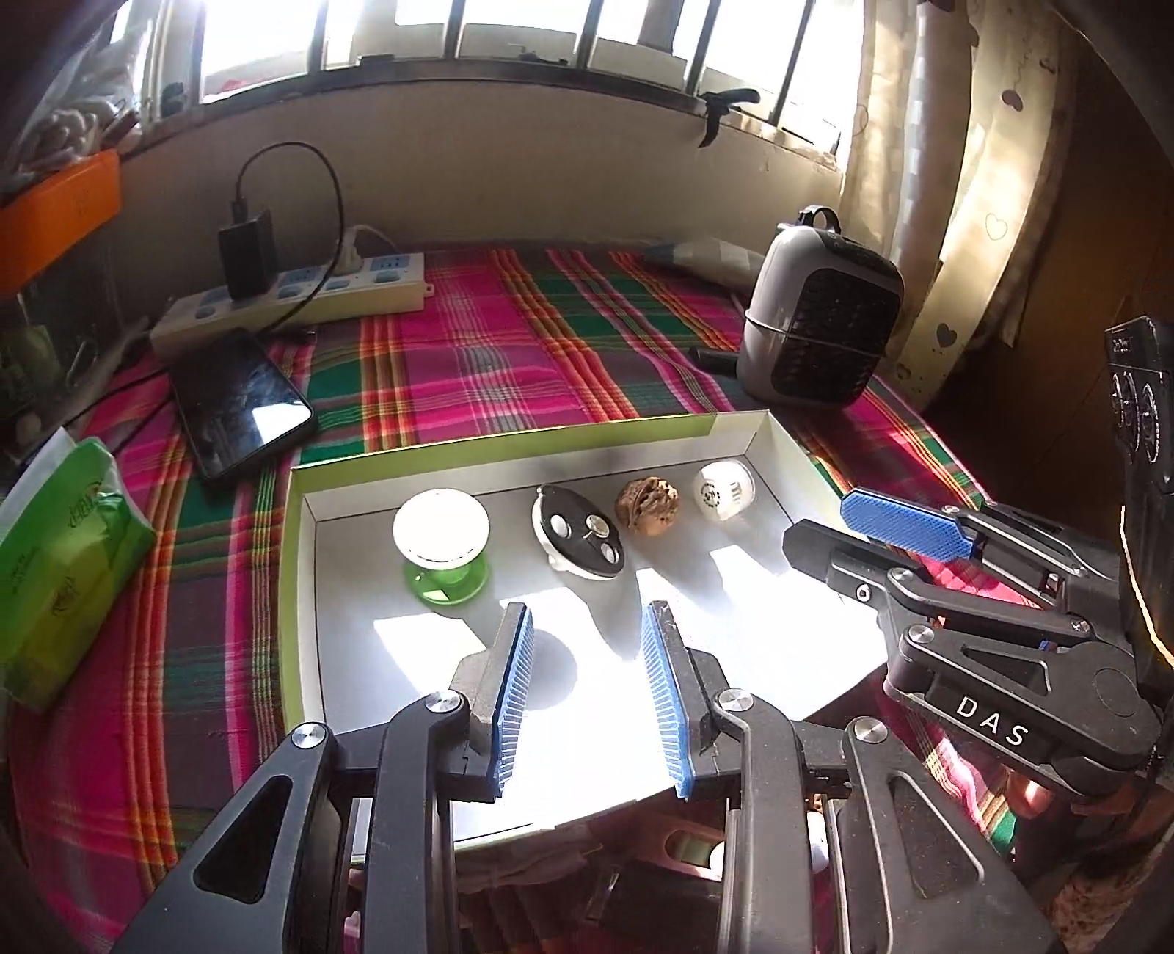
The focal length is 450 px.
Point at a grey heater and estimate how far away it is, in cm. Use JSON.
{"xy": [819, 327], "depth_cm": 25.6}
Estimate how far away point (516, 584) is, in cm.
18.2
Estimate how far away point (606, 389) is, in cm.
28.5
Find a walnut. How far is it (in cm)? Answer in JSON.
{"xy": [648, 501], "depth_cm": 19.4}
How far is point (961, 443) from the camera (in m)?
0.77
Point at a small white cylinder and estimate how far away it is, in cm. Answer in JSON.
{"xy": [723, 481], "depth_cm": 21.0}
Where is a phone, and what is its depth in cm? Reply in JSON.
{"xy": [239, 404], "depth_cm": 21.0}
